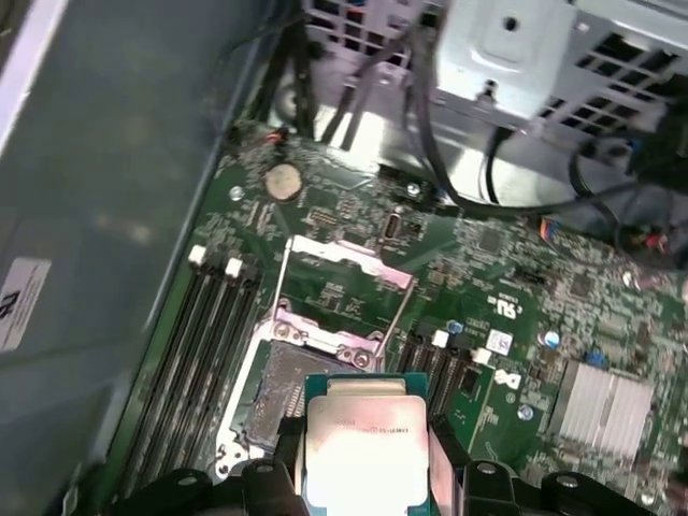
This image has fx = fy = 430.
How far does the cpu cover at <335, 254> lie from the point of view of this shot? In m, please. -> The depth is 0.243 meters.
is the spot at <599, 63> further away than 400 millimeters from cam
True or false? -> False.
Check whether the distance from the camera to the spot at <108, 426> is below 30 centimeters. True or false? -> True.
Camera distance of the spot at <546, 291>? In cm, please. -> Maybe 24.4 centimeters.
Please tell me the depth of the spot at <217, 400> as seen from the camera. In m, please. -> About 0.234 meters.
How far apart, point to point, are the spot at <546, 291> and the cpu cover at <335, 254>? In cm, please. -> 12.3 centimeters
